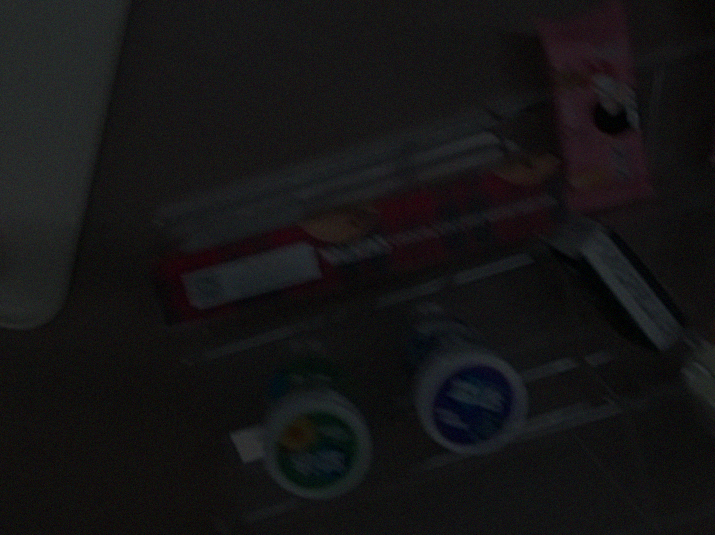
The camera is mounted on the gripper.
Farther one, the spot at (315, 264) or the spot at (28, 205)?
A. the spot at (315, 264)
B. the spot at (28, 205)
B

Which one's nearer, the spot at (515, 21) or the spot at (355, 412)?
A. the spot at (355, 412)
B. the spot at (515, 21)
A

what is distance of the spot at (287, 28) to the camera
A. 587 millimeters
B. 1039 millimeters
A

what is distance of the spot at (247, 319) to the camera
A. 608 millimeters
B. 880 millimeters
A

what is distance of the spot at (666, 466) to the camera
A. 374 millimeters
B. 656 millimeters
B

